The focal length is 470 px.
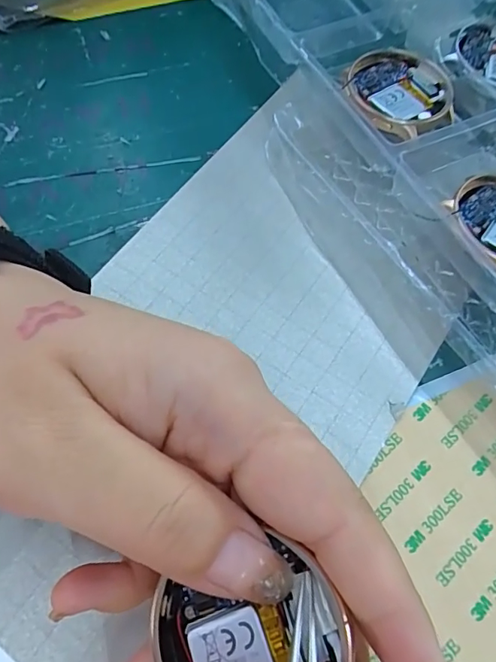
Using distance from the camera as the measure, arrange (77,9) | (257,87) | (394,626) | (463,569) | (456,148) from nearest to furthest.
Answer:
(394,626)
(463,569)
(456,148)
(257,87)
(77,9)

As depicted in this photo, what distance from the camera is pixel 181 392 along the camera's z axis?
96 millimetres

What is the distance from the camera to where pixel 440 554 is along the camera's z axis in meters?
0.154

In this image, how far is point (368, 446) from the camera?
16.7cm

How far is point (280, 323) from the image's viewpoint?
0.622 feet

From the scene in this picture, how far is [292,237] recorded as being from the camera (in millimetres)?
204

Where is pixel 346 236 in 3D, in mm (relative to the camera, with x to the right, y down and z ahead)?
(42, -40, 201)

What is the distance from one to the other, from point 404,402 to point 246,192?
11.3 centimetres

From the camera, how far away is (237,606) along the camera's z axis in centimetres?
10.6

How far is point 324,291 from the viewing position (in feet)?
0.640

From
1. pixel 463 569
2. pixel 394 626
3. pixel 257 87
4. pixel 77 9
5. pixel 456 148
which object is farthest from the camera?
pixel 77 9

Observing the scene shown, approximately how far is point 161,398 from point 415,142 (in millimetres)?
158

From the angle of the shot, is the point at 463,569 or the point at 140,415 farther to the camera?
the point at 463,569

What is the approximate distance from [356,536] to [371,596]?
0.011 metres

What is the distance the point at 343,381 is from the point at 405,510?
48 millimetres

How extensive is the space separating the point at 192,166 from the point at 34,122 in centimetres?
8.4

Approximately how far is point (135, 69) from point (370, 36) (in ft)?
0.396

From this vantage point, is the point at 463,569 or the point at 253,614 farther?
the point at 463,569

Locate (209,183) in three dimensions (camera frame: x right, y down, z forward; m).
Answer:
(-0.018, -0.067, 0.217)

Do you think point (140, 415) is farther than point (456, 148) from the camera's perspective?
No

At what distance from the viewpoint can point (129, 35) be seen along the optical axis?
264 mm

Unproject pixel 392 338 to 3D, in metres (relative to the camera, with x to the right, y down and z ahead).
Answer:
(0.057, 0.003, 0.187)

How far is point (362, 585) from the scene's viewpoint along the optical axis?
0.304 ft
